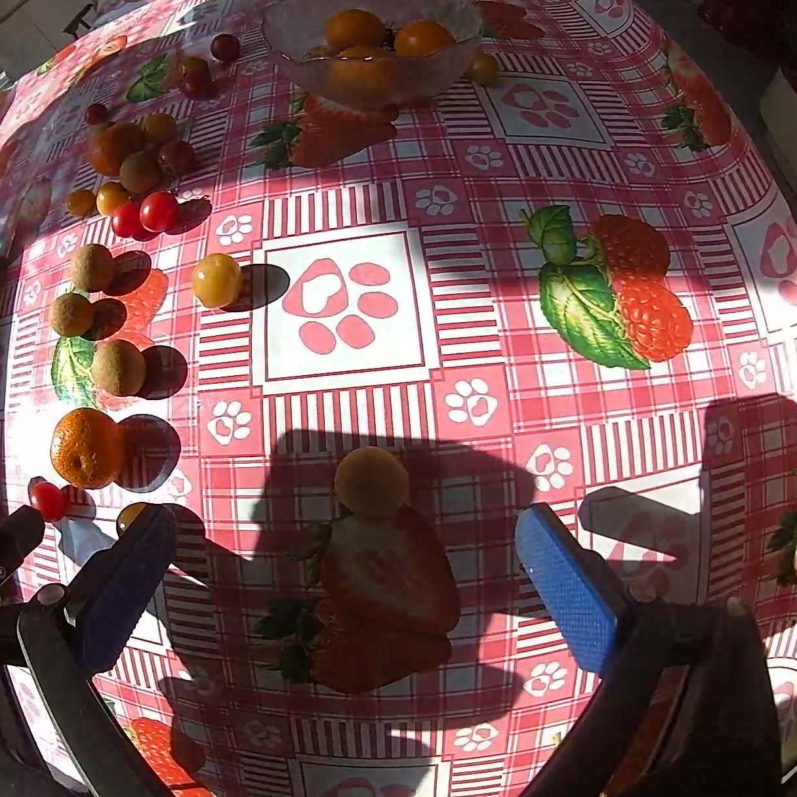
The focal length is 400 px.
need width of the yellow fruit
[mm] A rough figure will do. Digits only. 26
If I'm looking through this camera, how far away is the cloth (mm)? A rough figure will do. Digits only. 159
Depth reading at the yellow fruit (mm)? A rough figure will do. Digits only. 135
